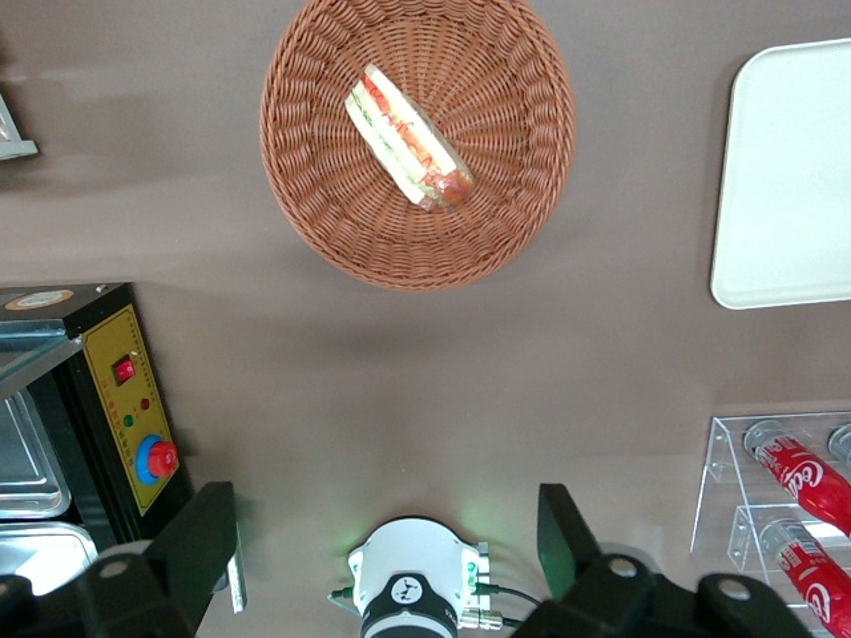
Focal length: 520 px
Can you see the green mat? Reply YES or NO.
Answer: NO
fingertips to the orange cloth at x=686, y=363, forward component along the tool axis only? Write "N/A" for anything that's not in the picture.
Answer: N/A
